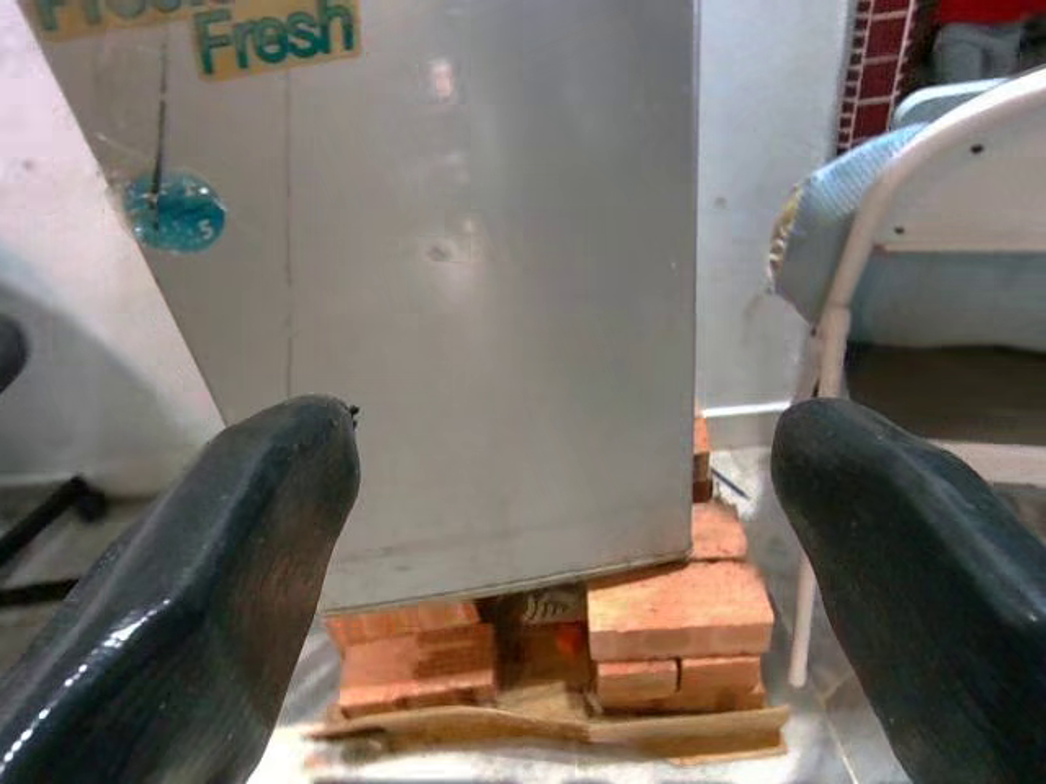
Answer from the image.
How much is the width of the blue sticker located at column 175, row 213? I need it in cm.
The blue sticker located at column 175, row 213: about 7.0cm.
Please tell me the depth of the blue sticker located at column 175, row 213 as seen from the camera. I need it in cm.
Estimated at 49.0cm.
